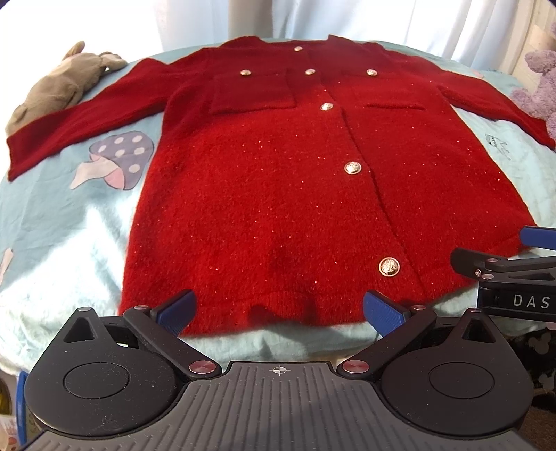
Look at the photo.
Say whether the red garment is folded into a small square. No, it is spread out.
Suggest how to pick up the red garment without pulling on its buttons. Grip the fabric gently, away from the buttons.
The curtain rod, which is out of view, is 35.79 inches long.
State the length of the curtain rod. 35.79 inches
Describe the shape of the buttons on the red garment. The buttons are round.
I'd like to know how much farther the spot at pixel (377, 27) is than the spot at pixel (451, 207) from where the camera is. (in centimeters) 25.3 cm
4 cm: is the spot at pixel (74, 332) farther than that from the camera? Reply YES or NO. YES
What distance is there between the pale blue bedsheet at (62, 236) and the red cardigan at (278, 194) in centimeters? 25.8 cm
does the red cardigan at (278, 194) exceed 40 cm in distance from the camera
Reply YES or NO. NO
